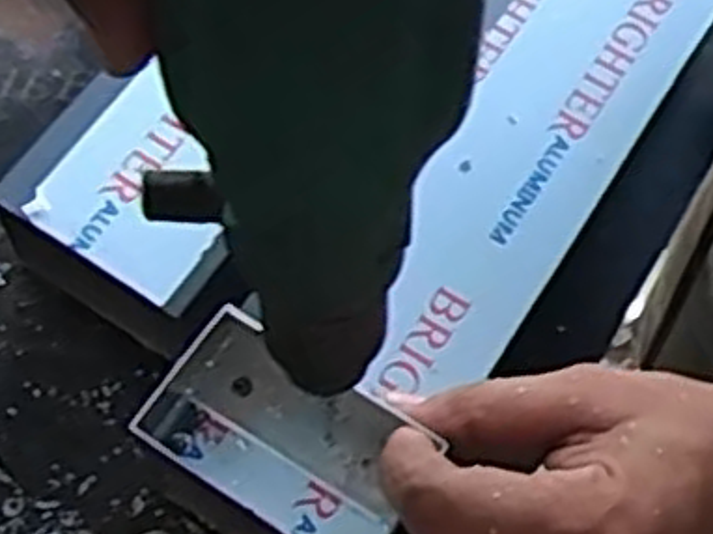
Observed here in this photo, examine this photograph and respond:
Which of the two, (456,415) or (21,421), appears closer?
(456,415)

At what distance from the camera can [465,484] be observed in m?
0.29

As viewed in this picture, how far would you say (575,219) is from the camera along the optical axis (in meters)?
0.38

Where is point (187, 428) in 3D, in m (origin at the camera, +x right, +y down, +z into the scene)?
(-0.050, 0.048, 0.349)

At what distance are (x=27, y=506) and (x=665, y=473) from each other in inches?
8.13

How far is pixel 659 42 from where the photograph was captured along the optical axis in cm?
41.1

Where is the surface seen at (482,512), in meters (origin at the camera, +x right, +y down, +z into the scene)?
(0.031, 0.060, 0.286)

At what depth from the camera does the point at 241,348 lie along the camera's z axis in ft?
1.17

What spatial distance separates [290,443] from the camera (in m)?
0.35

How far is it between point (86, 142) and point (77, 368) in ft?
0.26

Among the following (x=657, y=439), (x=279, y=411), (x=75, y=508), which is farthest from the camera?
(x=75, y=508)

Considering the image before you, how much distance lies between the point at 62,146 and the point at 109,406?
88mm

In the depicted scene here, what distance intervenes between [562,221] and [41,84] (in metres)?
0.21

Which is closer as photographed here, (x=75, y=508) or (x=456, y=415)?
(x=456, y=415)

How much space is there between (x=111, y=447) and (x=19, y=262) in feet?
0.26

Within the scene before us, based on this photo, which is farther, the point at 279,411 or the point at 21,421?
the point at 21,421

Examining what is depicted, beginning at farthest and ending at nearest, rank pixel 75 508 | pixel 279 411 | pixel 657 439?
pixel 75 508
pixel 279 411
pixel 657 439

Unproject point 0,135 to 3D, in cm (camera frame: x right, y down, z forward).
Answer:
(-13.4, -4.9, 44.5)

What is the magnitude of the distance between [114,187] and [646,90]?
0.596 feet

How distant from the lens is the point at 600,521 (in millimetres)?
281

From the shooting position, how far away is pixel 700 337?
0.61 m

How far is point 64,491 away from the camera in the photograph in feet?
1.27

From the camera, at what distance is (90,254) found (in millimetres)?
371
